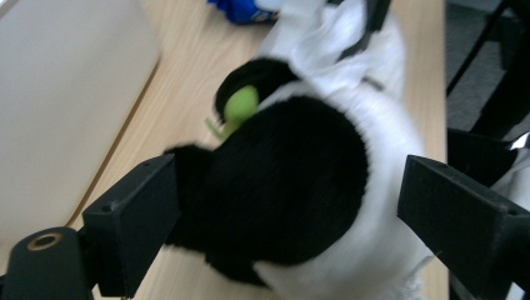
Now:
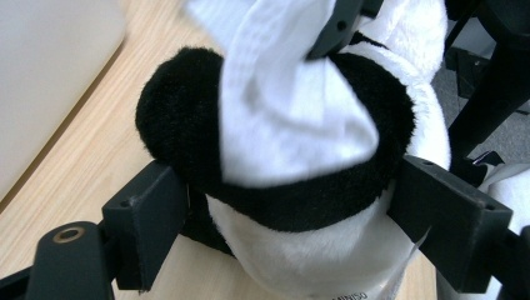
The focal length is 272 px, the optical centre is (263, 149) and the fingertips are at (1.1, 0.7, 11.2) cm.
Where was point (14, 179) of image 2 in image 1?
[87, 186]
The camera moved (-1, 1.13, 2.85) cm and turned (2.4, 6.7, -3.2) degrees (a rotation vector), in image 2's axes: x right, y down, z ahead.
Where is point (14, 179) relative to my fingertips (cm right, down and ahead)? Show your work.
In image 1: (87, 186)
Lens distortion: small
Without the rotation = (87, 186) rotated by (-2.4, -6.7, 3.2) degrees = (34, 190)
Shift in x = 34 - 14 = 20 px
Pixels from centre = 34 - 263 = -229 px
Depth = (focal length × move right - pixels from centre × move ahead) / shift = (272 × (-1) - (-229) × 2.85) / 20 = (-272 - (-652.65)) / 20 = 380.65 / 20 = 19.0 cm
Right of the camera ≈ -17.6 cm
Down from the camera ≈ 2.1 cm
From the fingertips = (right, down, depth) - fingertips = (-17.6, 2.1, 19.0) - (1.1, 0.7, 11.2) = (-18.7, 1.4, 7.8) cm
Is that point where the fingertips would close? no
